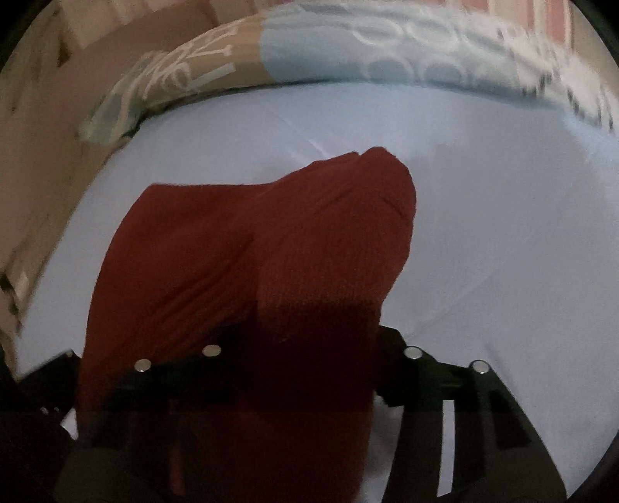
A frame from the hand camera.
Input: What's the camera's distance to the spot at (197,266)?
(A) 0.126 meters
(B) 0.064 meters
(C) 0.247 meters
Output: (A)
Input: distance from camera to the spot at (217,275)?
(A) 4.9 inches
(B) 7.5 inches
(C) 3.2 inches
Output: (A)
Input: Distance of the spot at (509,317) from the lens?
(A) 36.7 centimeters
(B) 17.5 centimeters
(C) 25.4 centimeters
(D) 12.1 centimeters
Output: (D)
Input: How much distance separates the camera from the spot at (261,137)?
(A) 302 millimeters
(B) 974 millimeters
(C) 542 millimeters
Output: (A)
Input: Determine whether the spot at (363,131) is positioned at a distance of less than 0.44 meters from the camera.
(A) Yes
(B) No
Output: (A)
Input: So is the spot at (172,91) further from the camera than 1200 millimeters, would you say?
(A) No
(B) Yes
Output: (A)
